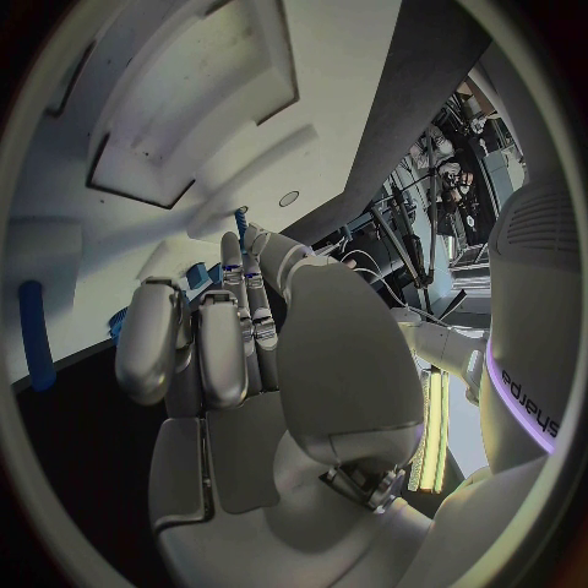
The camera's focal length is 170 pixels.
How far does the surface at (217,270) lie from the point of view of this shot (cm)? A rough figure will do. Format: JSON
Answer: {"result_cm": 20}
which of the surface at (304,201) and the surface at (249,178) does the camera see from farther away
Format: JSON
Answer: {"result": "surface at (304,201)"}
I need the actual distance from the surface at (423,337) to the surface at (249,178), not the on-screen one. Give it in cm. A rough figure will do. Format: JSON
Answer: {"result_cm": 54}
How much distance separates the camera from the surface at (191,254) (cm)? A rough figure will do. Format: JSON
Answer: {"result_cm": 15}
